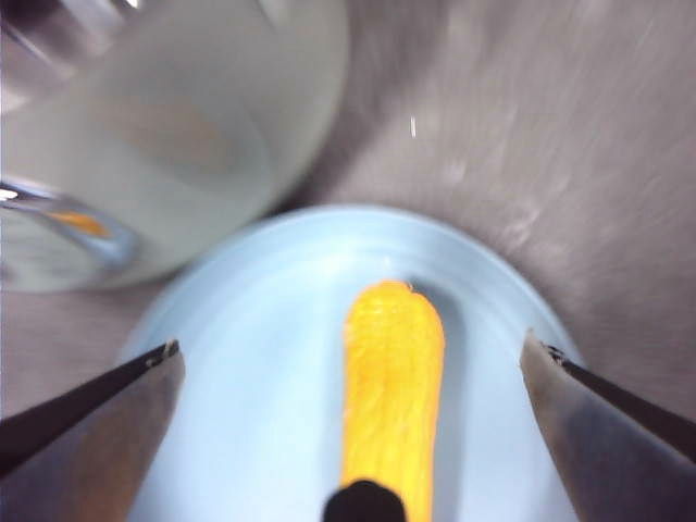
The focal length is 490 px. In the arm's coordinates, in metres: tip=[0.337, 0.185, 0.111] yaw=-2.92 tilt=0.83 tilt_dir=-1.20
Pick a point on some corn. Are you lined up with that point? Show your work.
Corn: pixel (392, 380)
Going straight down, the gripper lands at: (380, 393)
Error right in the picture ≈ 0.005 m
Error up in the picture ≈ 0.005 m
Picture right, in the arm's axes = (cos(yaw), sin(yaw)) = (cos(-2.92), sin(-2.92)) = (-0.976, -0.220)
Picture up, in the arm's axes = (-sin(yaw), cos(yaw)) = (0.220, -0.976)
Move = error right × picture right + error up × picture up = 0.005 × (-0.976, -0.220) + 0.005 × (0.220, -0.976) = (-0.004, -0.006) m
Goal = tip + move = (0.337, 0.185) + (-0.004, -0.006) = (0.333, 0.179) m
Distance to move = √((-0.004)² + (-0.006)²) = 0.007 m
Lined up (within 0.02 m)? 0.007 < 0.02, so yes
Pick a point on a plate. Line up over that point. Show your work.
Plate: pixel (250, 360)
Going straight down, the gripper lands at: (380, 393)
Error right in the picture ≈ -0.065 m
Error up in the picture ≈ 0.024 m
Picture right, in the arm's axes = (cos(yaw), sin(yaw)) = (cos(-2.92), sin(-2.92)) = (-0.976, -0.220)
Picture up, in the arm's axes = (-sin(yaw), cos(yaw)) = (0.220, -0.976)
Move = error right × picture right + error up × picture up = -0.065 × (-0.976, -0.220) + 0.024 × (0.220, -0.976) = (0.069, -0.009) m
Goal = tip + move = (0.337, 0.185) + (0.069, -0.009) = (0.406, 0.176) m
Distance to move = √(0.069² + (-0.009)²) = 0.070 m
Lined up already (within 0.02 m)? 0.070 ≥ 0.02, so no
